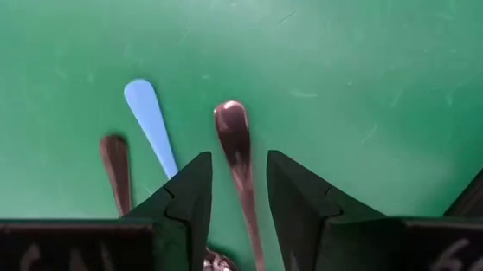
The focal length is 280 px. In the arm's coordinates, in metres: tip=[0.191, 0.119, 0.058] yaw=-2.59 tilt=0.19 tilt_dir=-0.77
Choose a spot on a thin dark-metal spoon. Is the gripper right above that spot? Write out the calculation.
Thin dark-metal spoon: at (229, 112)
Going straight down, the gripper lands at: (229, 124)
Error right in the image ≈ -0.001 m
Error up in the image ≈ 0.009 m
Image right, in the arm's axes = (cos(yaw), sin(yaw)) = (cos(-2.59), sin(-2.59)) = (-0.852, -0.524)
Image up, in the arm's axes = (-sin(yaw), cos(yaw)) = (0.524, -0.852)
Move = error right × image right + error up × image up = -0.001 × (-0.852, -0.524) + 0.009 × (0.524, -0.852) = (0.006, -0.007) m
Goal = tip + move = (0.191, 0.119) + (0.006, -0.007) = (0.197, 0.112) m
Length of the move = √(0.006² + (-0.007)²) = 0.009 m
Lined up (within 0.02 m)? 0.009 < 0.02, so yes
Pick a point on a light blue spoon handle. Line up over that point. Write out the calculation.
Light blue spoon handle: at (139, 93)
Going straight down, the gripper lands at: (229, 124)
Error right in the image ≈ -0.058 m
Error up in the image ≈ 0.020 m
Image right, in the arm's axes = (cos(yaw), sin(yaw)) = (cos(-2.59), sin(-2.59)) = (-0.852, -0.524)
Image up, in the arm's axes = (-sin(yaw), cos(yaw)) = (0.524, -0.852)
Move = error right × image right + error up × image up = -0.058 × (-0.852, -0.524) + 0.020 × (0.524, -0.852) = (0.060, 0.013) m
Goal = tip + move = (0.191, 0.119) + (0.060, 0.013) = (0.251, 0.132) m
Length of the move = √(0.060² + 0.013²) = 0.061 m
Lined up already (within 0.02 m)? 0.061 ≥ 0.02, so no
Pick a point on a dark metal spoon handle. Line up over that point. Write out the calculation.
Dark metal spoon handle: at (114, 155)
Going straight down, the gripper lands at: (229, 124)
Error right in the image ≈ -0.076 m
Error up in the image ≈ -0.021 m
Image right, in the arm's axes = (cos(yaw), sin(yaw)) = (cos(-2.59), sin(-2.59)) = (-0.852, -0.524)
Image up, in the arm's axes = (-sin(yaw), cos(yaw)) = (0.524, -0.852)
Move = error right × image right + error up × image up = -0.076 × (-0.852, -0.524) + (-0.021) × (0.524, -0.852) = (0.054, 0.058) m
Goal = tip + move = (0.191, 0.119) + (0.054, 0.058) = (0.245, 0.177) m
Length of the move = √(0.054² + 0.058²) = 0.079 m
Lined up already (within 0.02 m)? 0.079 ≥ 0.02, so no
